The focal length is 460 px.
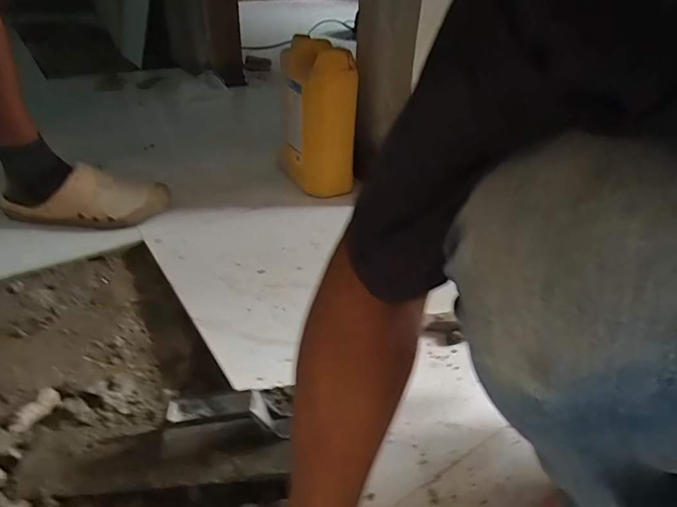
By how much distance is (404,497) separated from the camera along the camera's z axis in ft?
1.47

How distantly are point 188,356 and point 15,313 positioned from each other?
0.30 metres

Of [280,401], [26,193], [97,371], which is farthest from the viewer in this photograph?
[26,193]

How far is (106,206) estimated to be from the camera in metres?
0.84

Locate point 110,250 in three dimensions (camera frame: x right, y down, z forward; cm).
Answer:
(-40.6, -0.5, 81.4)

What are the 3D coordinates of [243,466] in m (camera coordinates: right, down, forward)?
(-0.096, 0.217, 0.466)

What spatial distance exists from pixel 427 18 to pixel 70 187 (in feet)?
2.26

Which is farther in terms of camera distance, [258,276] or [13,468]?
[258,276]

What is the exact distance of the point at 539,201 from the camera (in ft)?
0.56

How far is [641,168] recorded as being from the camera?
14.9cm

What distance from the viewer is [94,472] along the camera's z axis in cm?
47.1

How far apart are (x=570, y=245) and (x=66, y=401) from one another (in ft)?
1.98

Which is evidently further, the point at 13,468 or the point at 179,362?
the point at 179,362

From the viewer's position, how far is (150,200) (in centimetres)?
86.2

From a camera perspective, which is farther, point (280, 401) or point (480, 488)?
point (280, 401)

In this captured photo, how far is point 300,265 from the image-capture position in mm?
762

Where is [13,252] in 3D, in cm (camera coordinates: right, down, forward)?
(-58.4, -0.2, 82.4)

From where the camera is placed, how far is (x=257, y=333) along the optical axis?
0.63 m

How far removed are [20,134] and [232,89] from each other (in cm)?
104.5

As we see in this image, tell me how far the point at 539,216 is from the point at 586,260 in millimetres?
23

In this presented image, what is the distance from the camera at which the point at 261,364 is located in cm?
58.4

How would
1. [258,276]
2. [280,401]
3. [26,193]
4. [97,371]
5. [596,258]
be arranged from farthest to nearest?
[26,193] → [258,276] → [97,371] → [280,401] → [596,258]

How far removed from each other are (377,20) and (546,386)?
2.769ft
